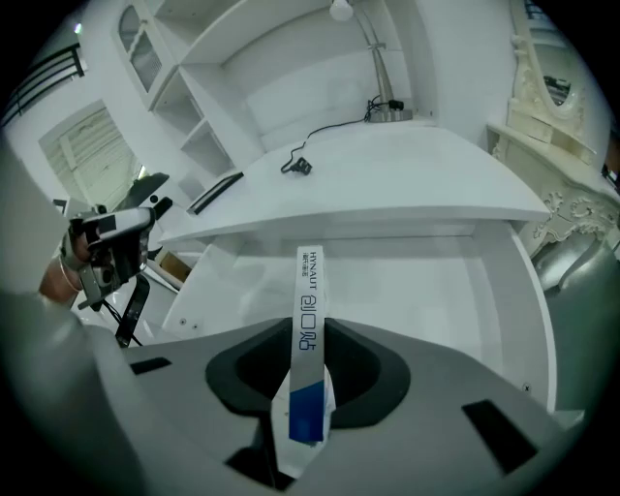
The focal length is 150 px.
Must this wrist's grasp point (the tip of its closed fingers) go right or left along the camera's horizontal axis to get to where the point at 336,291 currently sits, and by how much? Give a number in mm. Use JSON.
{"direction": "right", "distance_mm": 50}

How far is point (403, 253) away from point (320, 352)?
211 millimetres

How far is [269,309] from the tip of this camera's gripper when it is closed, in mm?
164

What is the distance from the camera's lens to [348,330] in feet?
0.26

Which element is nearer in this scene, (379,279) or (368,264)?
(379,279)

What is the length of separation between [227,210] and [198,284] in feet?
0.57

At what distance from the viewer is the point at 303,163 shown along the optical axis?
22.0 centimetres

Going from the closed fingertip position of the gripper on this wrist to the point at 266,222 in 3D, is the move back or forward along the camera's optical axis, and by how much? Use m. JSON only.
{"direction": "forward", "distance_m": 0.079}

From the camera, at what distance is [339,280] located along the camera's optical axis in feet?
0.78

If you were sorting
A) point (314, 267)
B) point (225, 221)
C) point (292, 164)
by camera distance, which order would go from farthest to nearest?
point (292, 164) > point (225, 221) > point (314, 267)

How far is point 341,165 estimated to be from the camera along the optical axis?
0.22 m

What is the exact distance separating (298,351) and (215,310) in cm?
28.1

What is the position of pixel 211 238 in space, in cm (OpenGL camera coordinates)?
(-23.7, 2.0, -31.4)

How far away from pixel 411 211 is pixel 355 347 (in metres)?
0.12

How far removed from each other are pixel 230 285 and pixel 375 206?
0.33 m

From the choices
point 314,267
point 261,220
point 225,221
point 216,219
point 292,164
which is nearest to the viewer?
point 314,267

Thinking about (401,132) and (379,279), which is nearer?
(379,279)

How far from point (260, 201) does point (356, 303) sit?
22.2cm

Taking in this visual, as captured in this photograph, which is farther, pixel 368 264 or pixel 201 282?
pixel 201 282

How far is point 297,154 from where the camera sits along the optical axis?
361 millimetres

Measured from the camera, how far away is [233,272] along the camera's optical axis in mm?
335

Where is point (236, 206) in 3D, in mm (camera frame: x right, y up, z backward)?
(-141, 78, -260)

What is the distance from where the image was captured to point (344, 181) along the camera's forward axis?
17.9 cm

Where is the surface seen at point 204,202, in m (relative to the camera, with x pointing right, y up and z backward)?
(-0.313, 0.132, -0.372)

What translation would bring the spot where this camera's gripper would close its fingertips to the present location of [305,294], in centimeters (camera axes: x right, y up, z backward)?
(0.4, 1.7, -0.1)

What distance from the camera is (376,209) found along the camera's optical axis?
130 mm

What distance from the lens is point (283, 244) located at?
0.34m
